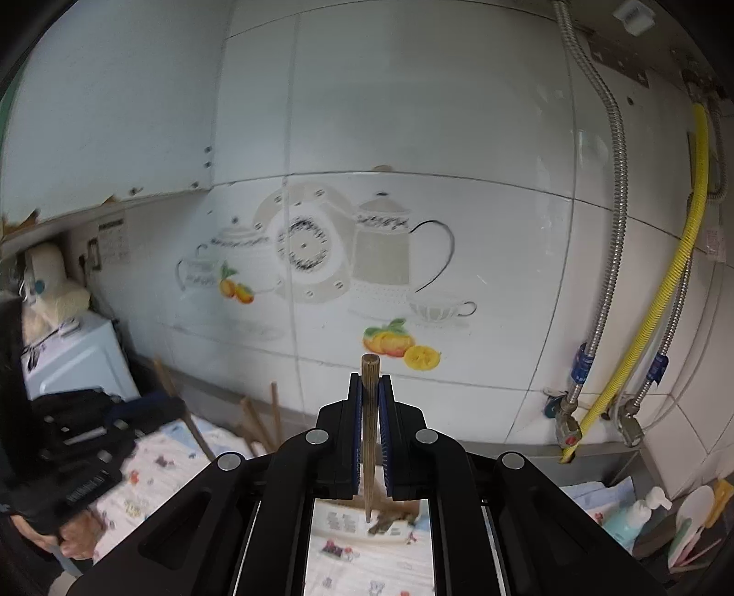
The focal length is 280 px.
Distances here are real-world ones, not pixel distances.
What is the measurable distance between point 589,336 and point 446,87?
0.319m

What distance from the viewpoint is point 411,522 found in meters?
0.277

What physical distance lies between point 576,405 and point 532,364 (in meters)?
0.088

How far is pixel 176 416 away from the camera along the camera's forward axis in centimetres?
14.4

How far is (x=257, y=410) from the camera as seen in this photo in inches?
17.38

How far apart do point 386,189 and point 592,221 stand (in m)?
0.239

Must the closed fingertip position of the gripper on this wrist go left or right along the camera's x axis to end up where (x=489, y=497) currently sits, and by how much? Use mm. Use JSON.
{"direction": "right", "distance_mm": 34}

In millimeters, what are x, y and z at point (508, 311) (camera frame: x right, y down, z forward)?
(165, 0, 298)

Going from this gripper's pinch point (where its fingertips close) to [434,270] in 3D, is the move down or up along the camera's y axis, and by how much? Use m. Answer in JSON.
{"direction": "up", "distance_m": 0.082}

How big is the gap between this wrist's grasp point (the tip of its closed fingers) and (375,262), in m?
0.209

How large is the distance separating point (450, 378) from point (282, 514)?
330 mm

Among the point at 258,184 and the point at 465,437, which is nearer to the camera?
the point at 258,184

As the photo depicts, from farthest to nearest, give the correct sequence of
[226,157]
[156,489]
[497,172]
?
[156,489] > [226,157] > [497,172]

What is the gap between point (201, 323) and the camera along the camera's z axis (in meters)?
0.430

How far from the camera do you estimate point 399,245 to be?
0.302 m

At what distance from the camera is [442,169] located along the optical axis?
0.849 feet

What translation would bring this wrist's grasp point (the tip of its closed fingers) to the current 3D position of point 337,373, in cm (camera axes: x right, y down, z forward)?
(-4.1, 5.0, 26.2)

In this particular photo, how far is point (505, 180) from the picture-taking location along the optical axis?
0.245 meters

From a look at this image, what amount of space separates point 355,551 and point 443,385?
28.6 cm

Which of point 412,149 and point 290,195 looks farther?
point 290,195

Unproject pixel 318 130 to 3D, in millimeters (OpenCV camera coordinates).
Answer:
(-54, -206, 270)

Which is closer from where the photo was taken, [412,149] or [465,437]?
[412,149]

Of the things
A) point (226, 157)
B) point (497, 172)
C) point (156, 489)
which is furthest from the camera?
point (156, 489)

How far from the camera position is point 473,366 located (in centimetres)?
33.5

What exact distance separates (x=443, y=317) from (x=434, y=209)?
0.124 m

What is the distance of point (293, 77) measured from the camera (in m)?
0.247

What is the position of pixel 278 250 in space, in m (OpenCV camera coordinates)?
(-0.111, -0.078, 0.339)
